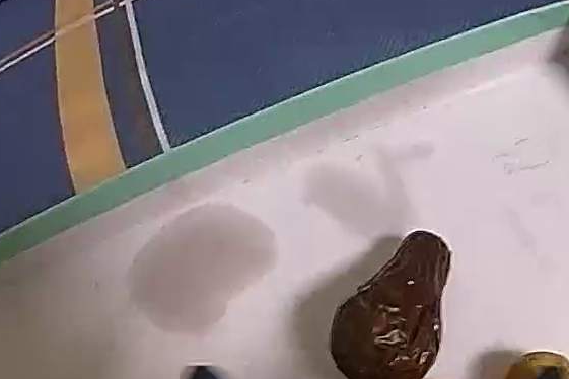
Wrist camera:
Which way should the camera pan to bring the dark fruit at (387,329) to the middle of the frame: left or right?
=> right
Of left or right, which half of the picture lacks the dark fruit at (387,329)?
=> left
